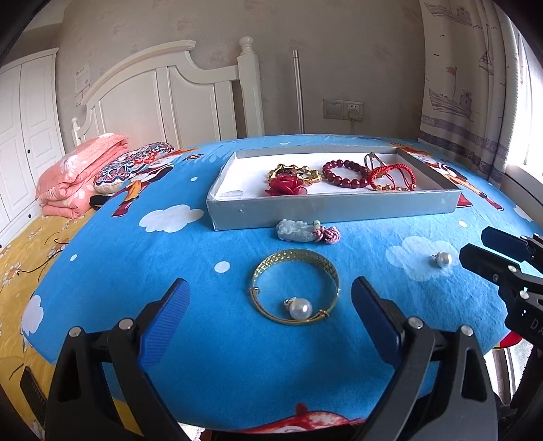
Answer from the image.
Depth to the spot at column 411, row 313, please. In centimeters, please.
11 cm

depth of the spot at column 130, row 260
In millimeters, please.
170 mm

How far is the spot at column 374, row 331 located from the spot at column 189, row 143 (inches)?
41 in

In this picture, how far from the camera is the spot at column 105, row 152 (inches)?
32 in

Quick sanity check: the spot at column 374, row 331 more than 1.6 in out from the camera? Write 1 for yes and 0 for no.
1

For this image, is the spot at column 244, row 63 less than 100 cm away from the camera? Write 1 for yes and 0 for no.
1

